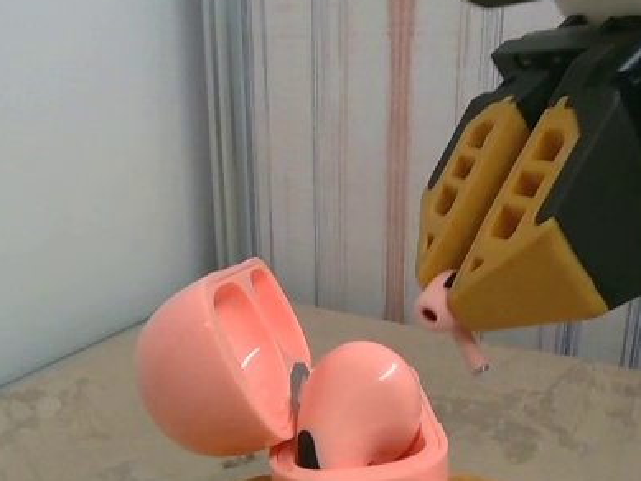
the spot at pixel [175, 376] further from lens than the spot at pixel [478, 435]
Nope

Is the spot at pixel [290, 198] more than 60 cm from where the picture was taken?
Yep

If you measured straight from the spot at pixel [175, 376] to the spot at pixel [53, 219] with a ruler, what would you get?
About 75.1 cm

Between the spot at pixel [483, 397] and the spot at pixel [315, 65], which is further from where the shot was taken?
The spot at pixel [315, 65]

